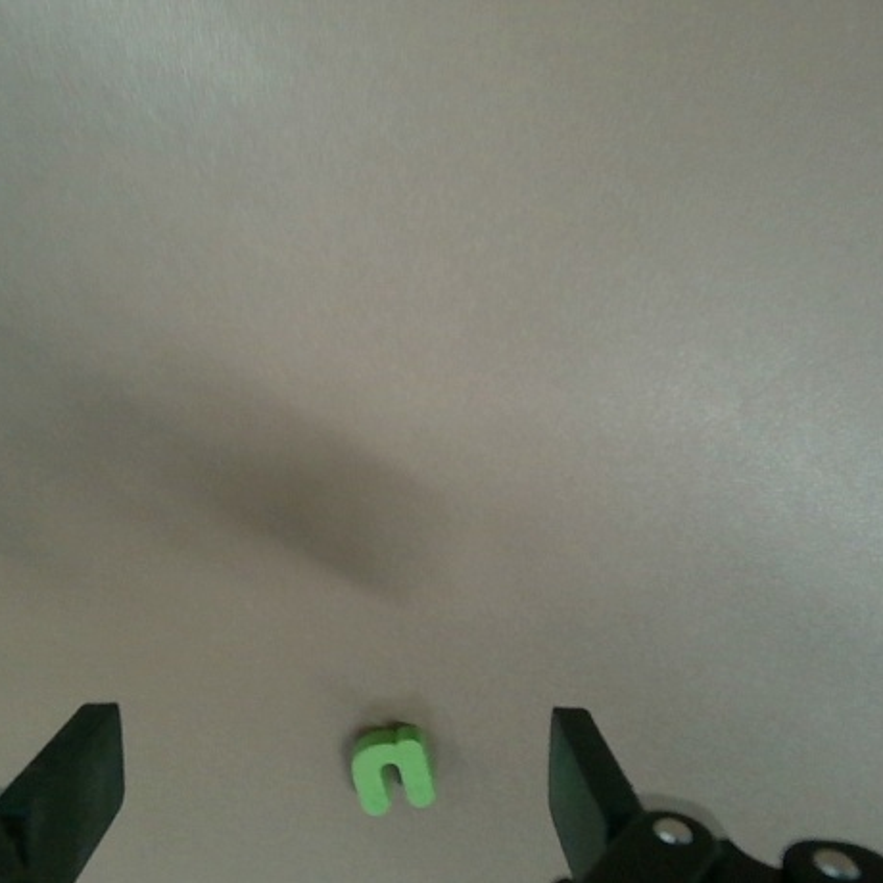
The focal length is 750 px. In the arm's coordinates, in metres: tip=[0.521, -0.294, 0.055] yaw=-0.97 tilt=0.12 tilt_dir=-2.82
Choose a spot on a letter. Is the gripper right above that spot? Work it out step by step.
Letter: at (388, 759)
Where the gripper would land: (354, 635)
Error right in the picture ~ 0.009 m
Error up in the picture ~ -0.038 m
Picture right, in the arm's axes = (cos(yaw), sin(yaw)) = (cos(-0.97), sin(-0.97)) = (0.565, -0.825)
Picture up, in the arm's axes = (-sin(yaw), cos(yaw)) = (0.825, 0.565)
Move = error right * picture right + error up * picture up = 0.009 * (0.565, -0.825) + (-0.038) * (0.825, 0.565) = (-0.026, -0.029) m
New position = tip + move = (0.521, -0.294) + (-0.026, -0.029) = (0.495, -0.323) m
Length of the move = sqrt((-0.026)**2 + (-0.029)**2) = 0.039 m
Lined up (within 0.02 m)? 0.039 >= 0.02, so no
